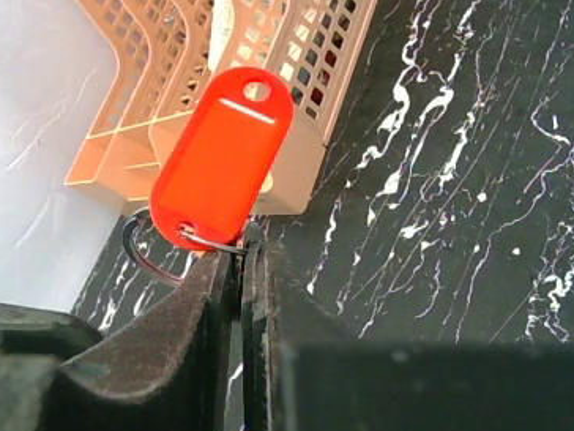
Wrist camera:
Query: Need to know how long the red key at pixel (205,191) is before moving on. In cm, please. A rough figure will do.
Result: ~5 cm.
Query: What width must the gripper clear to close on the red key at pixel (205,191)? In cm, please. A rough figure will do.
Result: ~2 cm.
